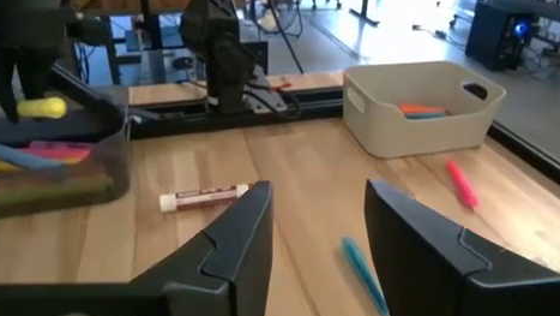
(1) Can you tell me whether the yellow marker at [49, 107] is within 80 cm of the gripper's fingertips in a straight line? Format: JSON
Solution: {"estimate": true}
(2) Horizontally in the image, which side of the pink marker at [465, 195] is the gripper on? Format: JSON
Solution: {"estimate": "left"}
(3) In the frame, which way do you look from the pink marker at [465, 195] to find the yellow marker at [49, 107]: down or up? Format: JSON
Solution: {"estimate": "up"}
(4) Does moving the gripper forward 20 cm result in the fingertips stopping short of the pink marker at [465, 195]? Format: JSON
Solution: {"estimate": true}
